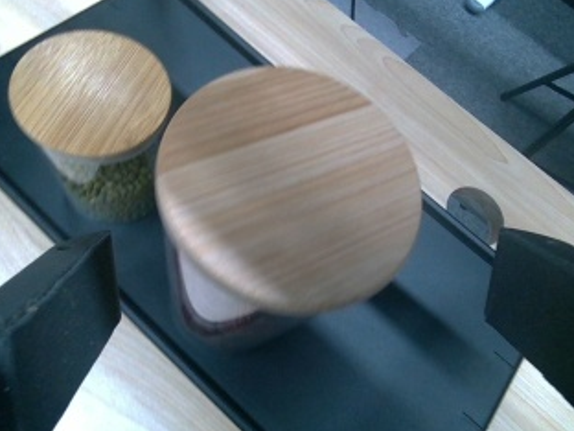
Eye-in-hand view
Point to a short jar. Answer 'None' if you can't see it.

[91, 113]

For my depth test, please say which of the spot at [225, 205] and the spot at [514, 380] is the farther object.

The spot at [514, 380].

